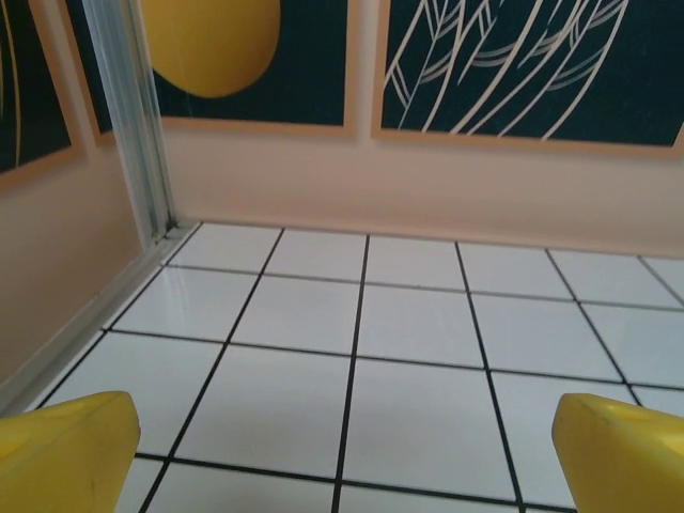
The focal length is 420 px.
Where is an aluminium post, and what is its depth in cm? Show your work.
Location: (134, 117)
Opposite edges: (113, 126), (158, 115)
Apparent size = sqrt((158 - 113)^2 + (126 - 115)^2) = 46 px
Actual size ≈ 5.2 cm
Distance = focal length * actual size / apparent size = 420 * 5.2 / 46 = 47.5 cm
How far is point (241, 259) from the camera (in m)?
0.44
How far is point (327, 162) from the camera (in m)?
0.50
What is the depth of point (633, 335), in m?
0.35
